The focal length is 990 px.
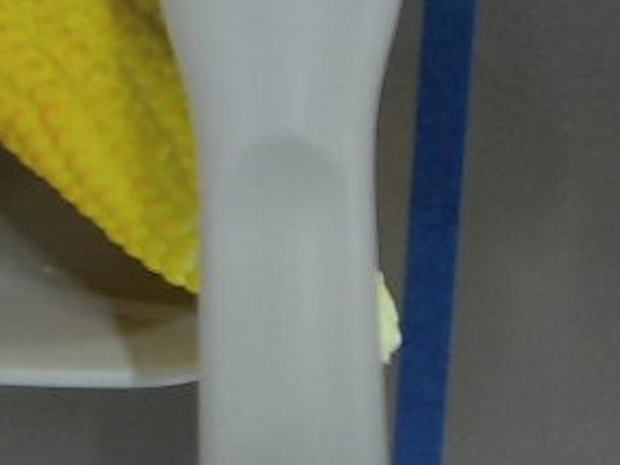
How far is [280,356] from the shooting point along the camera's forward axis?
133 mm

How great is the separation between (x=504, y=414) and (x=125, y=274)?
0.272 feet

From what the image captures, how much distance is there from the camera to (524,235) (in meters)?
0.207

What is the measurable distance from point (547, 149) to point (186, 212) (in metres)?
0.080

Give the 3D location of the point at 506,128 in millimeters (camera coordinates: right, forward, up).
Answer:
(39, 203, 21)

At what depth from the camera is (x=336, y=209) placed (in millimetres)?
135

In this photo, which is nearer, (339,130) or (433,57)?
(339,130)

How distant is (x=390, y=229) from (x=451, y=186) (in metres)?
0.015

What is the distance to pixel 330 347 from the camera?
0.441 ft

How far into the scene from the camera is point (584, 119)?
0.202 metres

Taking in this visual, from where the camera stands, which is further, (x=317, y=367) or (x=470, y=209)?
(x=470, y=209)

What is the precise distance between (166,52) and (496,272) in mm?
88

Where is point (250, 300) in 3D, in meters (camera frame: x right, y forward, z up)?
(-0.008, 0.133, -0.009)

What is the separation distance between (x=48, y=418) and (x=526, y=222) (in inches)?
4.36

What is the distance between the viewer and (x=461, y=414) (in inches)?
8.47

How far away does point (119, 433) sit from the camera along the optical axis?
0.722 feet

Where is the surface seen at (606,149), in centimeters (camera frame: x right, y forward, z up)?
(5.8, 20.3, 1.7)

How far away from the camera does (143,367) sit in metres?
0.182

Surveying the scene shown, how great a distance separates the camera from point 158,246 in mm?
163

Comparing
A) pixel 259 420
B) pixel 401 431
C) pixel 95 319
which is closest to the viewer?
pixel 259 420

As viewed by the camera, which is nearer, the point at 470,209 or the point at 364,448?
the point at 364,448

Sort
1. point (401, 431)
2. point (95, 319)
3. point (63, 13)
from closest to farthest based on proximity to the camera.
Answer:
1. point (63, 13)
2. point (95, 319)
3. point (401, 431)

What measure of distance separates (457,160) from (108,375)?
3.19 inches
